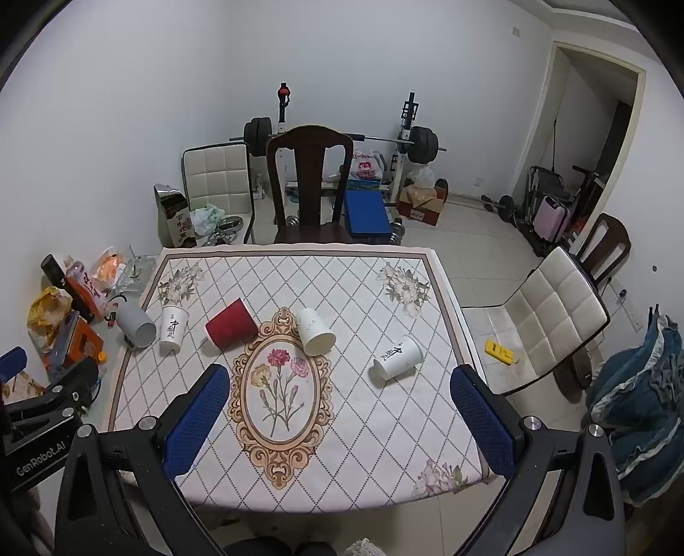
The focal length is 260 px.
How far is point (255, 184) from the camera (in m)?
2.21
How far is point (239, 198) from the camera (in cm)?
134.5
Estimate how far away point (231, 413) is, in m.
0.46
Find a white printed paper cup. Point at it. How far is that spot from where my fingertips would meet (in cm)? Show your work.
Where the fingertips would meet: pixel (342, 363), depth ≈ 12.9 cm
White printed paper cup: pixel (405, 356), depth ≈ 51.0 cm
Ahead = object depth - fingertip depth = 51.0 - 12.9 = 38.1 cm
Right of the fingertips ≈ 12.9 cm
Down from the fingertips ≈ 9.6 cm
Straight-line distance = √(ahead² + right² + down²) = √(38.1² + 12.9² + 9.6²) = 41.4 cm
